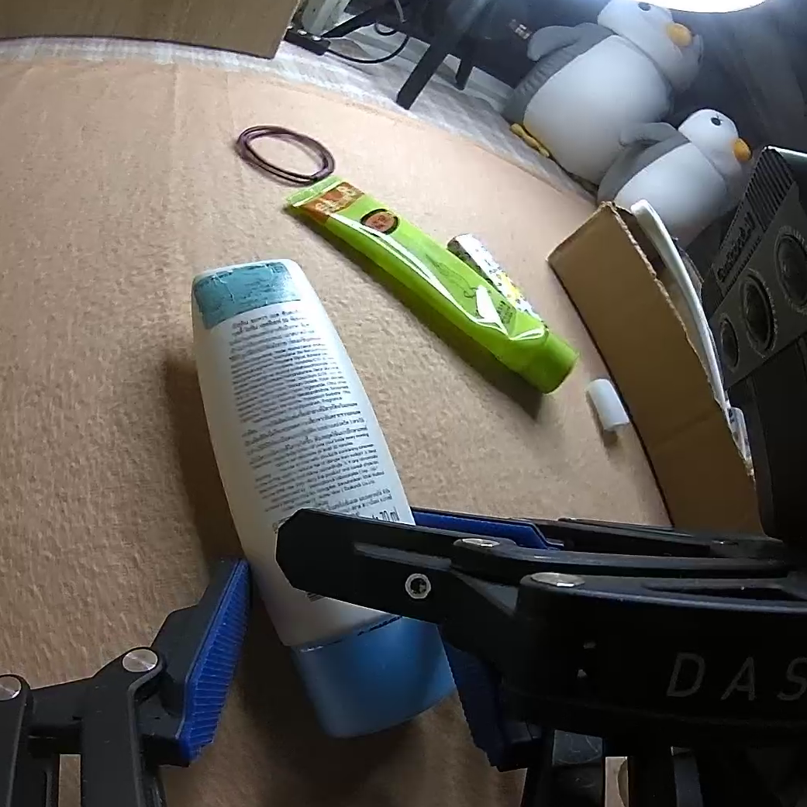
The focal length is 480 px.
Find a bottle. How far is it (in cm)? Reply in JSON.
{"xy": [291, 420], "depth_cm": 12.3}
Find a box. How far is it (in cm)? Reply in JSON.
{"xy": [609, 280], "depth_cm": 26.1}
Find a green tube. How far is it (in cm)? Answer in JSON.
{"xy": [437, 280], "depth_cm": 20.7}
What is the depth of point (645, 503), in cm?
24.4
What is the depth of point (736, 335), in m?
0.098
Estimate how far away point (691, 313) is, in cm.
26.3
